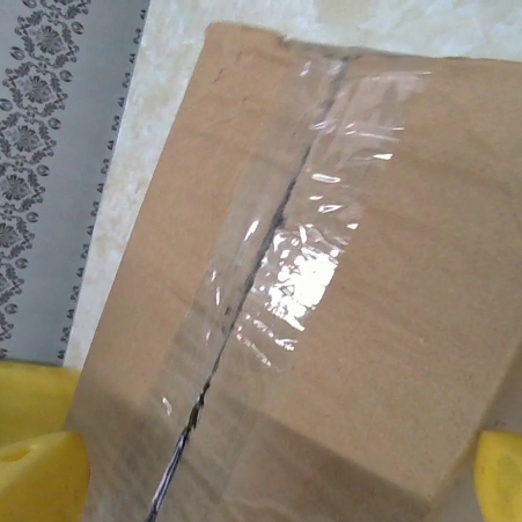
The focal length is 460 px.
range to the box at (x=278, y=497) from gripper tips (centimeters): 3.0
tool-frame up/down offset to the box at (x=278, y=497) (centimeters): down: 2.8
